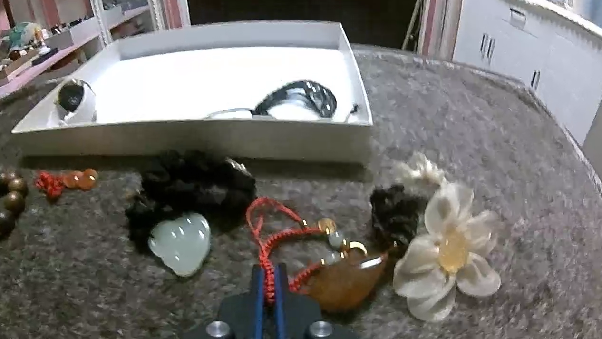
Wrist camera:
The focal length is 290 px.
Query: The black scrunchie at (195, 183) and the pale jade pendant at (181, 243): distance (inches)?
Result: 1.4 inches
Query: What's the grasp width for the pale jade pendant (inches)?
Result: 1.3 inches
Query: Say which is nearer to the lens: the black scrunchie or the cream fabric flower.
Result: the cream fabric flower
